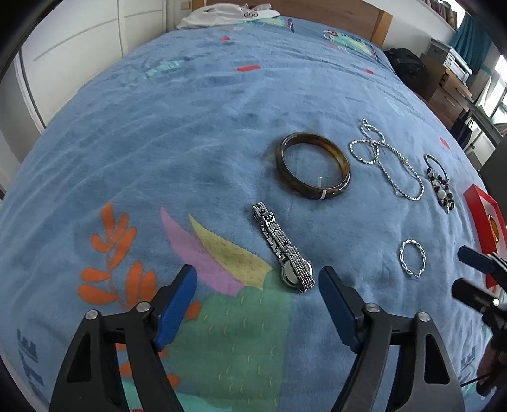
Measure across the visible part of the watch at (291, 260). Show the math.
Physical size ≈ 6.4 cm
Edges: (269, 211), (305, 291)
Size in pixels = √((305 − 269)² + (291 − 211)²) = 88 px
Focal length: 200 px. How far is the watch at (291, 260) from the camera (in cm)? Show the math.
Depth = focal length × physical size / size in pixels = 200 × 6.4 / 88 = 14.5 cm
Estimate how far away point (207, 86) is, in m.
0.231
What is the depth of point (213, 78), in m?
0.245
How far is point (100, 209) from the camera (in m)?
0.132
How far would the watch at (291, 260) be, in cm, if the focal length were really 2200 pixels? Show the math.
Depth = focal length × physical size / size in pixels = 2200 × 6.4 / 88 = 160.0 cm
